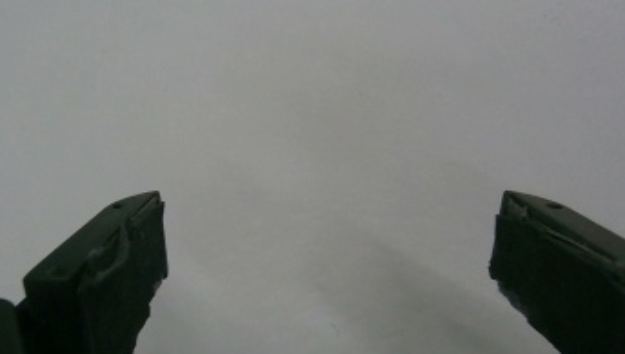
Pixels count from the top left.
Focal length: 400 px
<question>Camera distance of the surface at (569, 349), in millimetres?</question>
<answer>Somewhere near 72 millimetres.</answer>
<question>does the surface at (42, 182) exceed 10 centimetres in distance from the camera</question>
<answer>yep</answer>
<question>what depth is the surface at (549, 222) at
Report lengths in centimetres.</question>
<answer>Somewhere near 7.6 centimetres.</answer>
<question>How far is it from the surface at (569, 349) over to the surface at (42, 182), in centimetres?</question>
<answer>I'd say 19.7 centimetres.</answer>
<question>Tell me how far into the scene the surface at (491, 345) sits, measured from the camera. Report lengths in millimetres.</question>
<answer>The camera is 123 millimetres from the surface at (491, 345).</answer>
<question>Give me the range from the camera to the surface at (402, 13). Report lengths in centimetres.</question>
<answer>The camera is 19.1 centimetres from the surface at (402, 13).</answer>
